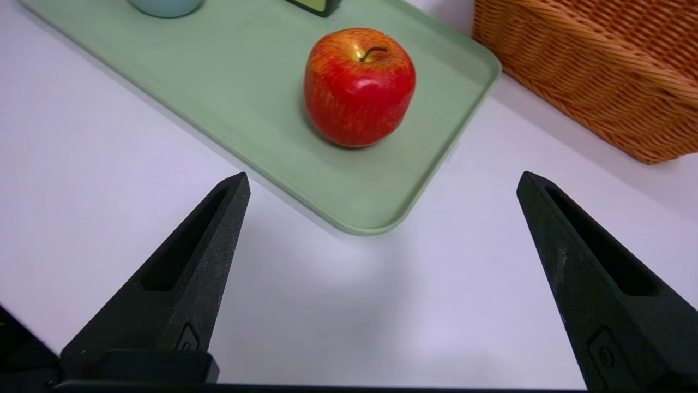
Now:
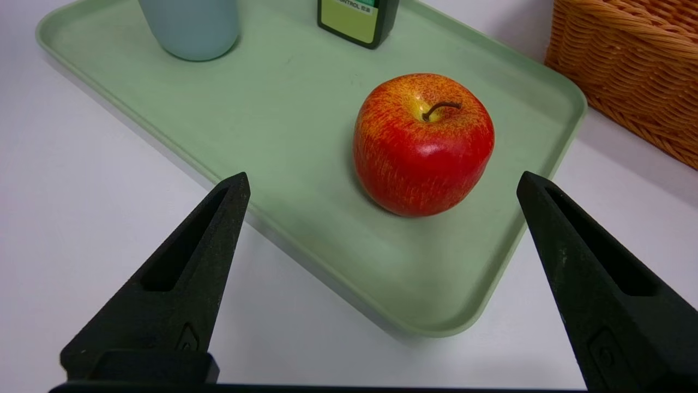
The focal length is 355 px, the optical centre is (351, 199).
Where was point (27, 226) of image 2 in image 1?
[12, 147]
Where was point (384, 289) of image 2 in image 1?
[329, 202]
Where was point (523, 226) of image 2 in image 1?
[442, 158]
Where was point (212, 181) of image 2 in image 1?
[183, 116]
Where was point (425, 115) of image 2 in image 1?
[361, 59]
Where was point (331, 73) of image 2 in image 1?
[287, 35]
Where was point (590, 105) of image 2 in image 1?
[504, 71]
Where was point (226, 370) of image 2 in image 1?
hidden
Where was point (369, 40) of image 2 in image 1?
[321, 9]
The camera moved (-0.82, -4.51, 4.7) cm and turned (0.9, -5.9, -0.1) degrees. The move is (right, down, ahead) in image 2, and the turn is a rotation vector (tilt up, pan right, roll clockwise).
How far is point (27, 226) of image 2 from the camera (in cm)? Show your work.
Same point in image 1: (12, 147)
Lens distortion: small
Corrected for the turn = (12, 147) rotated by (-0.9, 5.9, 0.1) degrees = (77, 156)
Shift in y = 156 - 226 = -70 px
Pixels from centre = 156 - 199 = -43 px
Depth = (focal length * move down - pixels from centre * move ahead) / shift = (355 * (-4.51) - (-43) * 4.7) / (-70) = (-1601.05 - (-202.1)) / (-70) = -1398.95 / (-70) = 20.0 cm
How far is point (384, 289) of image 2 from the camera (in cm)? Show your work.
Same point in image 1: (329, 202)
Lens distortion: small
Corrected for the turn = (329, 202) rotated by (-0.9, 5.9, 0.1) degrees = (366, 208)
Shift in y = 208 - 289 = -81 px
Pixels from centre = 208 - 199 = 9 px
Depth = (focal length * move down - pixels from centre * move ahead) / shift = (355 * (-4.51) - 9 * 4.7) / (-81) = (-1601.05 - 42.3) / (-81) = -1643.35 / (-81) = 20.3 cm
